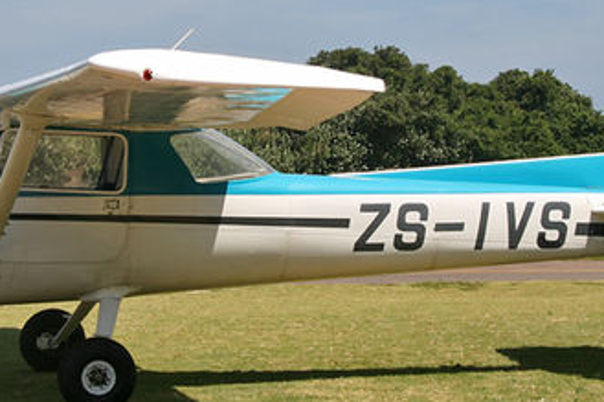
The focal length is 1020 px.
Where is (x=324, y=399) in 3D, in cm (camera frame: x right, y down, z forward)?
(18, 161, 834)

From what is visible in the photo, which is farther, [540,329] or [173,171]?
[540,329]

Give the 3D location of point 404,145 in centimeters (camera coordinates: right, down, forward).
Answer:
(523, -281, 5250)

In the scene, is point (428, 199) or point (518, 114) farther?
point (518, 114)

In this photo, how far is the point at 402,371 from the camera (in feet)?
31.3

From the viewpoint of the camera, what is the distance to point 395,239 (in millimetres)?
9051

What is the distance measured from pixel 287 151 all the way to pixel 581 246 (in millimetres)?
32059

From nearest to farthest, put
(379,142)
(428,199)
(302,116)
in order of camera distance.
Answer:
1. (302,116)
2. (428,199)
3. (379,142)

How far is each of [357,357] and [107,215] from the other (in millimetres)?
3262

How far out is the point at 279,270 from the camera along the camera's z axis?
29.1 ft

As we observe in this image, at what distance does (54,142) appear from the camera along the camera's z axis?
8.19m

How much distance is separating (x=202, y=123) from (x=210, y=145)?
1.09 metres

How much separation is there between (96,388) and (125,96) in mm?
2487

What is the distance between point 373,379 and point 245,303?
19.8ft

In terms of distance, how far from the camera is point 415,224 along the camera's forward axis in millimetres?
9088

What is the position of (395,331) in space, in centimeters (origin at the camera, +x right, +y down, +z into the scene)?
(108, 150, 1191)

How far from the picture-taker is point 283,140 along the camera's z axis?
42.2 meters

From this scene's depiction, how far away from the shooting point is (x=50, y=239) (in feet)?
26.9

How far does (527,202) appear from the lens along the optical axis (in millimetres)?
9350

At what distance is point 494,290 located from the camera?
1713 centimetres

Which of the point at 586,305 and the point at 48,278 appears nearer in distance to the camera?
the point at 48,278

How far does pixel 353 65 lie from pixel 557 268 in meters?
56.2

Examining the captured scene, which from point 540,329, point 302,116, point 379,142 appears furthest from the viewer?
point 379,142
